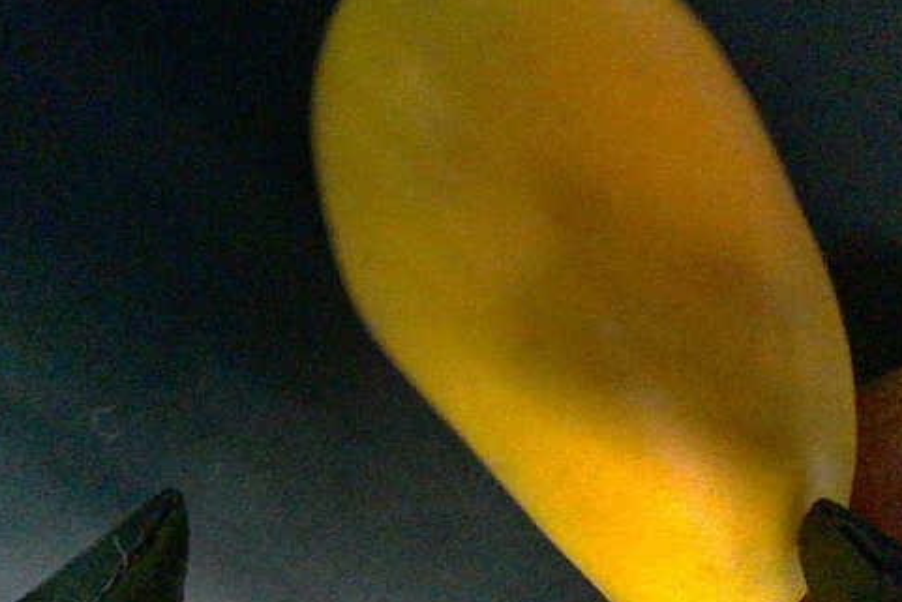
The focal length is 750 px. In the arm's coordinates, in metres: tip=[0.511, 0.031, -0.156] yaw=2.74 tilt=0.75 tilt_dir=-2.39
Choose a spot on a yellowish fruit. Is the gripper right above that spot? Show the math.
Yellowish fruit: pixel (578, 252)
Spot straight below the gripper: (394, 504)
Gap right in the image ≈ 0.002 m
Gap up in the image ≈ 0.033 m
Image right, in the arm's axes = (cos(yaw), sin(yaw)) = (cos(2.74), sin(2.74)) = (-0.920, 0.391)
Image up, in the arm's axes = (-sin(yaw), cos(yaw)) = (-0.391, -0.920)
Move = gap right × image right + gap up × image up = 0.002 × (-0.920, 0.391) + 0.033 × (-0.391, -0.920) = (-0.015, -0.030) m
New position = tip + move = (0.511, 0.031) + (-0.015, -0.030) = (0.496, 0.001) m
Distance to move = √((-0.015)² + (-0.030)²) = 0.034 m
Lined up (within 0.02 m)? 0.034 ≥ 0.02, so no
